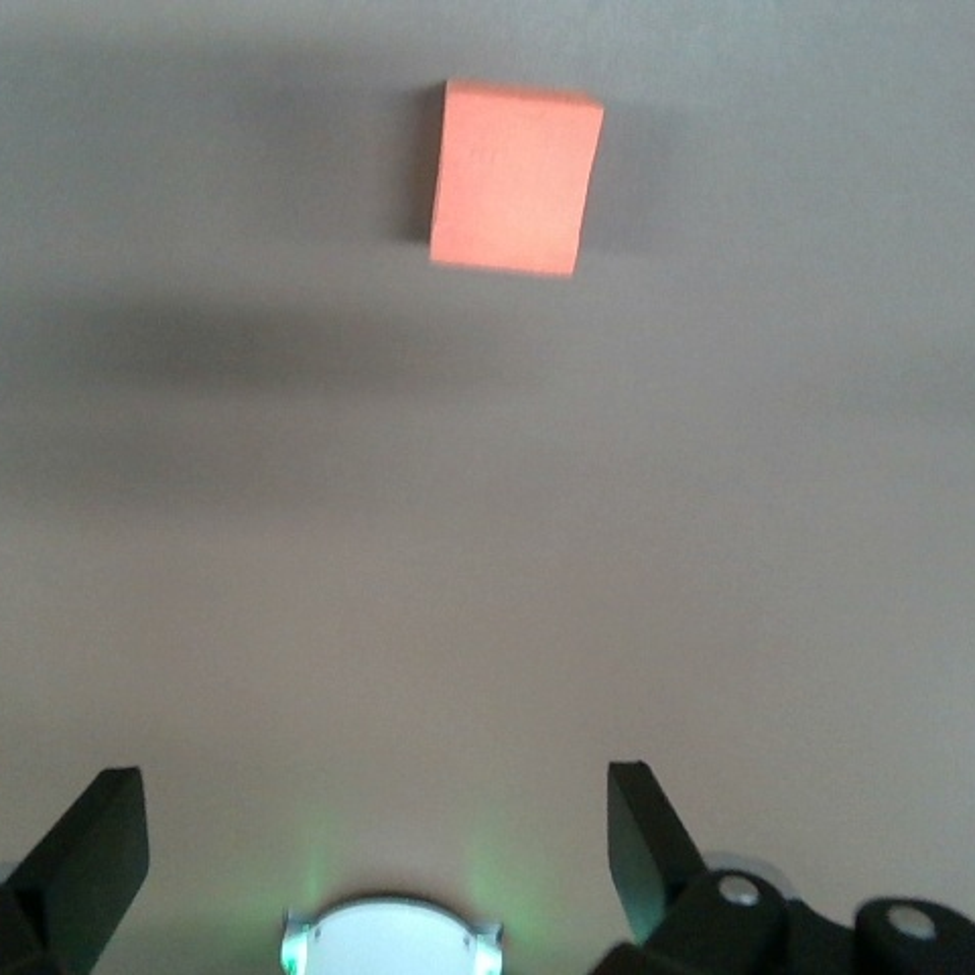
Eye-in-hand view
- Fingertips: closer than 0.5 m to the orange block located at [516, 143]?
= Yes
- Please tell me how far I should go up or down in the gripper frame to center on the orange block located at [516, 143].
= 0.177 m up
